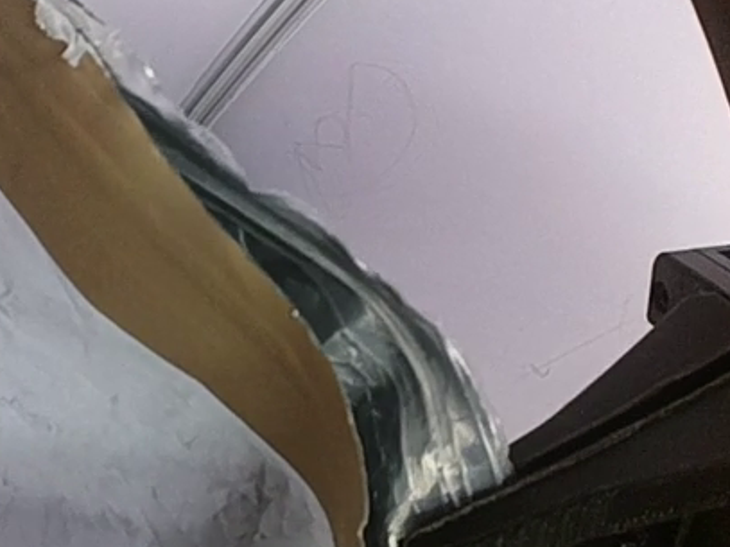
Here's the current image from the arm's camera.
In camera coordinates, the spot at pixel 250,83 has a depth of 65 centimetres.
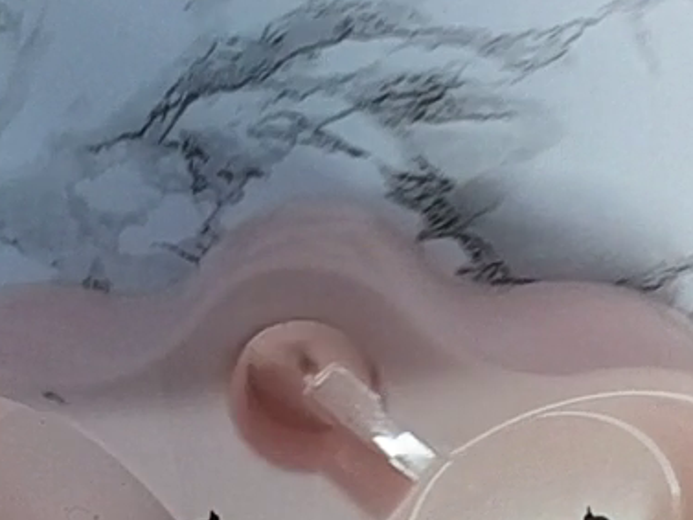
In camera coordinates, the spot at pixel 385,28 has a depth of 17 centimetres.
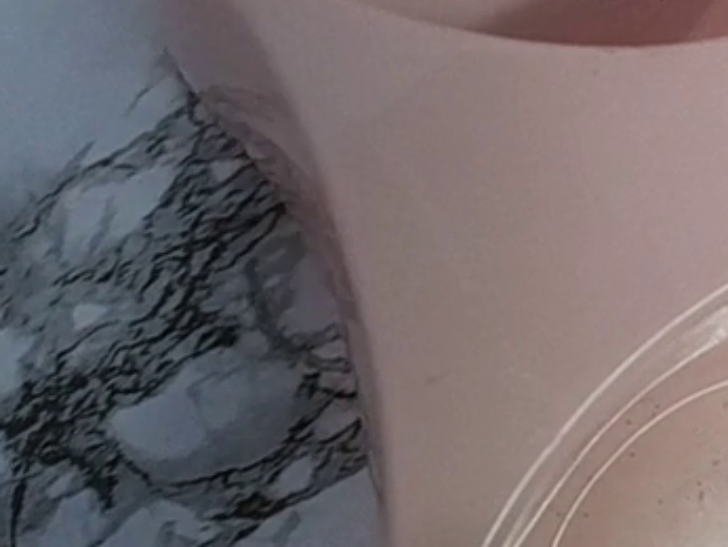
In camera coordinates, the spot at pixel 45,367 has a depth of 14 centimetres.
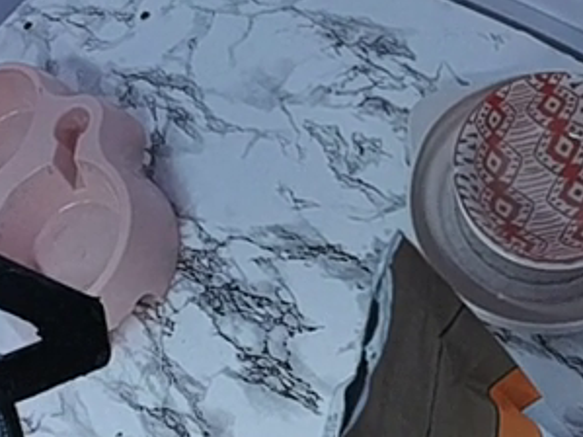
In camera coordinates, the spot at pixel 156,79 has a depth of 58 centimetres.
